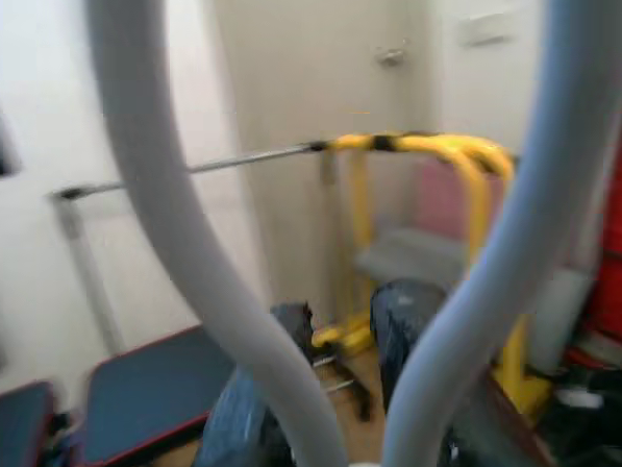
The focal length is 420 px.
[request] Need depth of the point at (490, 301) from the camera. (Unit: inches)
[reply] 2.2
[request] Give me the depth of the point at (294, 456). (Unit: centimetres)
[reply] 6.5
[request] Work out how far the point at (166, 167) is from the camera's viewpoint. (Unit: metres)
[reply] 0.054
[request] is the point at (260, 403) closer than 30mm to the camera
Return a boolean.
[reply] false
